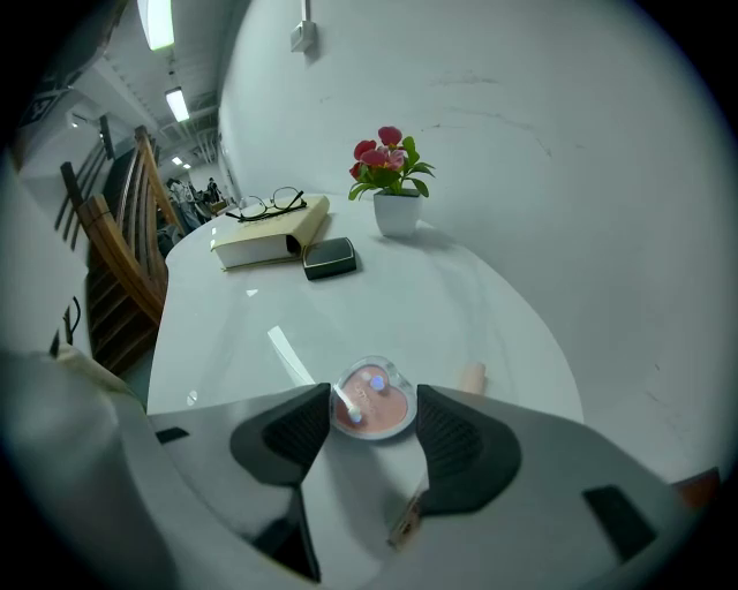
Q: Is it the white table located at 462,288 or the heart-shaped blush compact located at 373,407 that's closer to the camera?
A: the heart-shaped blush compact
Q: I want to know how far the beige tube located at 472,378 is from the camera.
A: 0.111 m
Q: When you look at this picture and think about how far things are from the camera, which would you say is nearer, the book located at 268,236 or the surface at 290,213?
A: the book located at 268,236
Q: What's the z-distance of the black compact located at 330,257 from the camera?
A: 0.210 m
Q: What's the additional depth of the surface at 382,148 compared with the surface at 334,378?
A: 0.070 m
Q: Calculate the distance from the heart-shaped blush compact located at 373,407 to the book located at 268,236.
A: 0.244 m
